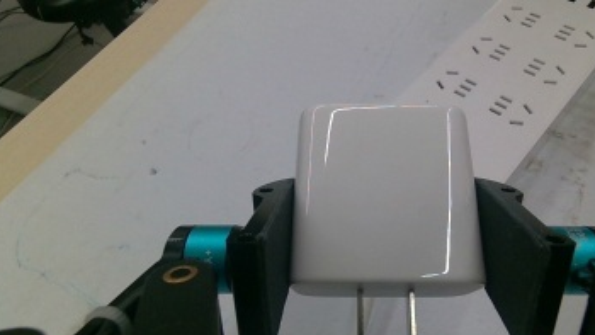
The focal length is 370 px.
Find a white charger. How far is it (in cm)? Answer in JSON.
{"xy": [386, 227], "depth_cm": 9.3}
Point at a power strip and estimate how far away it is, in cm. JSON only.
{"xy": [510, 72], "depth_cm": 23.9}
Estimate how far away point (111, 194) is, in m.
0.259
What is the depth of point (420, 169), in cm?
9.8
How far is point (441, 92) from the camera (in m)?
0.236
